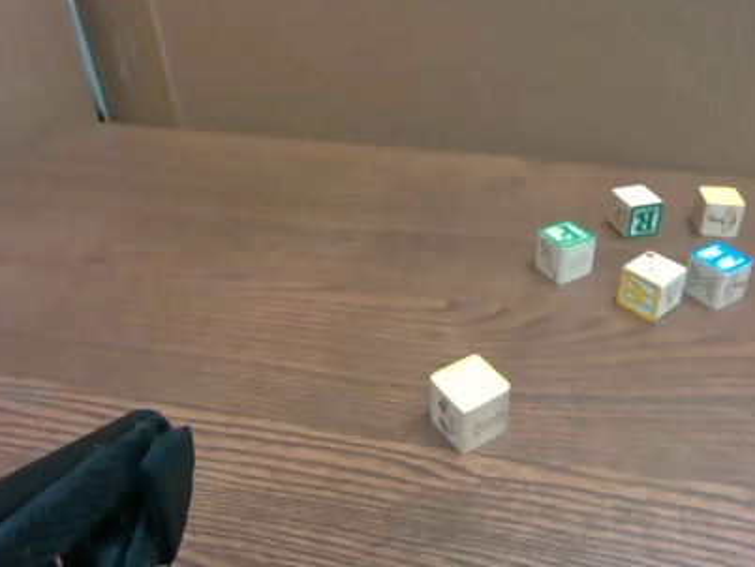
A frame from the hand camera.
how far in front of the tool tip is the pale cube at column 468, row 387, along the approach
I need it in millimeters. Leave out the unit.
163

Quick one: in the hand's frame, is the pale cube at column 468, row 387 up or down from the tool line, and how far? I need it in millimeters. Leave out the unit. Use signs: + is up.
-127

